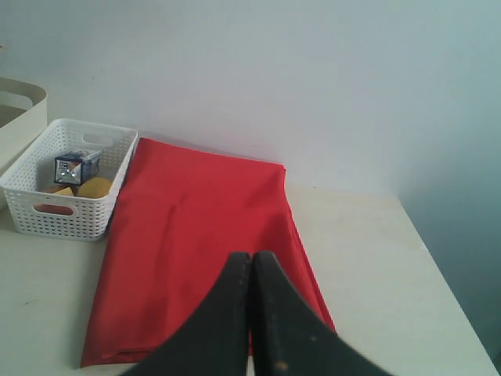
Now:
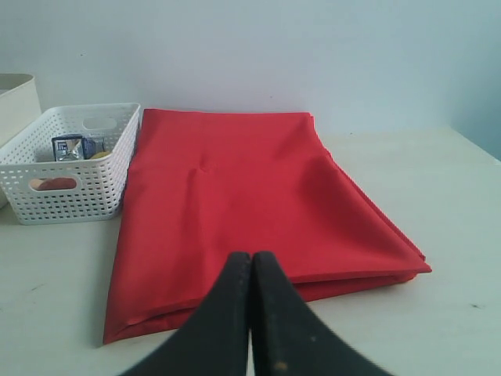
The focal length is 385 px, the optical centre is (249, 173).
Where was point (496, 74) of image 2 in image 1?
[444, 168]
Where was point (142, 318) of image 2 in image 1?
[113, 351]
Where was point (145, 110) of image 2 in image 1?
[140, 139]
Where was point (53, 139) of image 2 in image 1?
[56, 158]
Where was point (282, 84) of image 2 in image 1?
[266, 138]
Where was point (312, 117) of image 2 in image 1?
[285, 170]
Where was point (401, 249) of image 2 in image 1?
hidden
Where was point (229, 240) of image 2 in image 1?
[192, 287]
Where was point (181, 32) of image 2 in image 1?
[187, 80]
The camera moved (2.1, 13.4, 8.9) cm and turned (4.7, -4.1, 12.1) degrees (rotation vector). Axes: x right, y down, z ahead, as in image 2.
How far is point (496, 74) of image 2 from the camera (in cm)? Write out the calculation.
In image 1: (444, 168)
Lens distortion: small
Without the rotation = (444, 168) rotated by (-4.7, 4.1, -12.1) degrees = (477, 154)
Parallax in y = 154 - 74 = 80 px
Pixels from centre = 154 - 173 = -19 px
Depth = (focal length * move down - pixels from centre * move ahead) / parallax = (385 * 13.4 - (-19) * 8.9) / 80 = (5159 - (-169.1)) / 80 = 5328.1 / 80 = 66.6 cm
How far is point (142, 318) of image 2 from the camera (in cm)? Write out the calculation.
In image 1: (113, 351)
Lens distortion: small
Without the rotation = (113, 351) rotated by (-4.7, 4.1, -12.1) degrees = (182, 410)
Parallax in y = 410 - 318 = 92 px
Pixels from centre = 410 - 173 = 237 px
Depth = (focal length * move down - pixels from centre * move ahead) / parallax = (385 * 13.4 - 237 * 8.9) / 92 = (5159 - 2109.3) / 92 = 3049.7 / 92 = 33.1 cm
